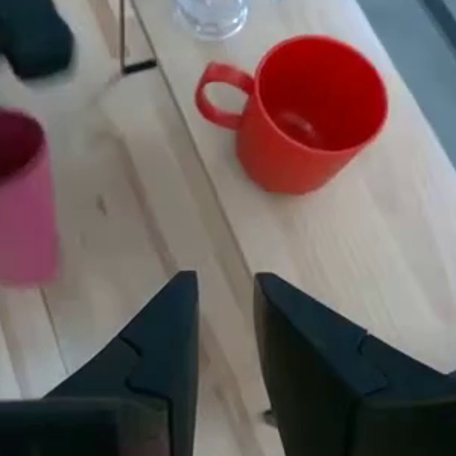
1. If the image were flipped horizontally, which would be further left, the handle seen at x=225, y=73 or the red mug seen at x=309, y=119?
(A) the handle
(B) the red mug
B
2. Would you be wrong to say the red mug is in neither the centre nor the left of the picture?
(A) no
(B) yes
A
